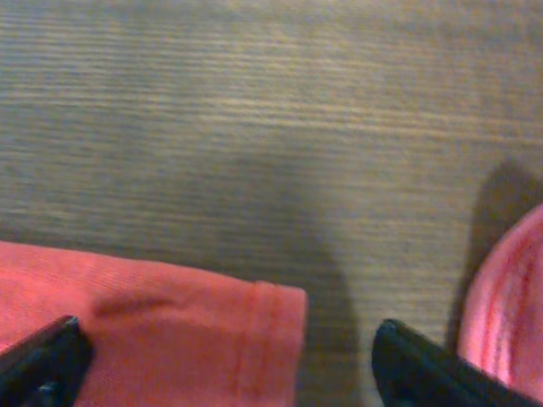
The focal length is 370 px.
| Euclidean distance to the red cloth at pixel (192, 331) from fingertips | 0.4 in. |
